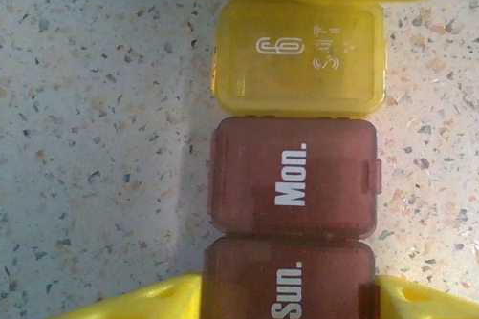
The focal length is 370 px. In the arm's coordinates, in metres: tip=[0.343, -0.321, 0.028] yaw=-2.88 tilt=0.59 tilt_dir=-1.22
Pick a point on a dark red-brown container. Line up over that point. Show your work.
Dark red-brown container: at (290, 176)
Going straight down, the gripper lands at: (288, 295)
Error right in the picture ≈ 0.002 m
Error up in the picture ≈ 0.030 m
Picture right, in the arm's axes = (cos(yaw), sin(yaw)) = (cos(-2.88), sin(-2.88)) = (-0.966, -0.259)
Picture up, in the arm's axes = (-sin(yaw), cos(yaw)) = (0.259, -0.966)
Move = error right · picture right + error up · picture up = 0.002 · (-0.966, -0.259) + 0.030 · (0.259, -0.966) = (0.006, -0.029) m
New position = tip + move = (0.343, -0.321) + (0.006, -0.029) = (0.349, -0.350) m
Distance to move = √(0.006² + (-0.029)²) = 0.030 m
Lined up already (within 0.02 m)? 0.030 ≥ 0.02, so no
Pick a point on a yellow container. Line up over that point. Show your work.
Yellow container: at (293, 59)
Going straight down, the gripper lands at: (288, 295)
Error right in the picture ≈ 0.002 m
Error up in the picture ≈ 0.057 m
Picture right, in the arm's axes = (cos(yaw), sin(yaw)) = (cos(-2.88), sin(-2.88)) = (-0.966, -0.259)
Picture up, in the arm's axes = (-sin(yaw), cos(yaw)) = (0.259, -0.966)
Move = error right · picture right + error up · picture up = 0.002 · (-0.966, -0.259) + 0.057 · (0.259, -0.966) = (0.013, -0.056) m
New position = tip + move = (0.343, -0.321) + (0.013, -0.056) = (0.356, -0.377) m
Distance to move = √(0.013² + (-0.056)²) = 0.057 m
Lined up already (within 0.02 m)? 0.057 ≥ 0.02, so no
